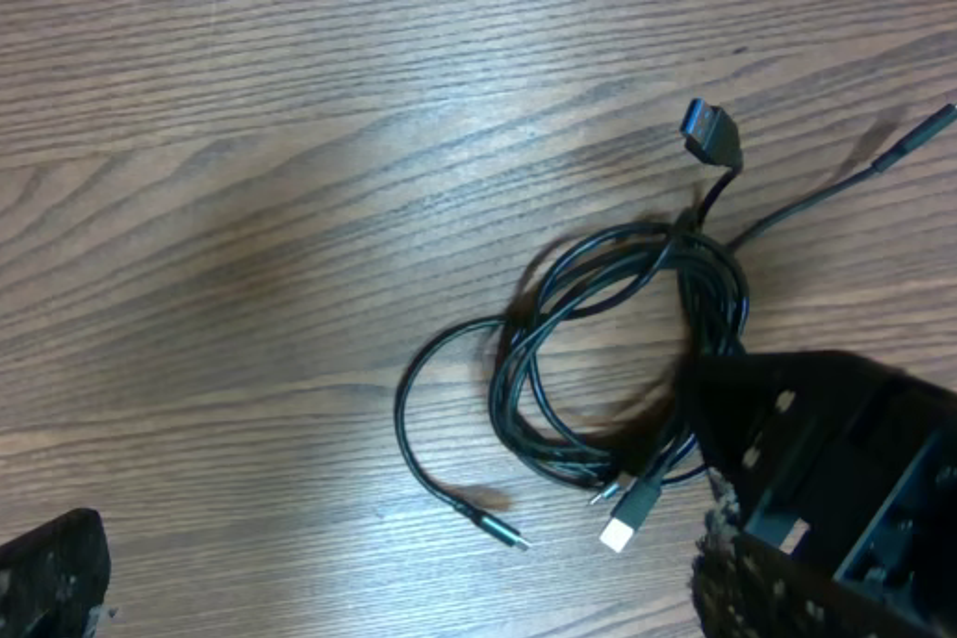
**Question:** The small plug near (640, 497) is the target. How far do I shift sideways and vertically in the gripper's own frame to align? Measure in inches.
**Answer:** right: 4.8 inches; down: 5.6 inches

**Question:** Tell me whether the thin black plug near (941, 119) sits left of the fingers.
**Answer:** no

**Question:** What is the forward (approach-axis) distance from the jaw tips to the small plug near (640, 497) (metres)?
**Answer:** 0.174 metres

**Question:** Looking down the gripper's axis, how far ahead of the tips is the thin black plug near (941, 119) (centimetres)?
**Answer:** 23.7 centimetres

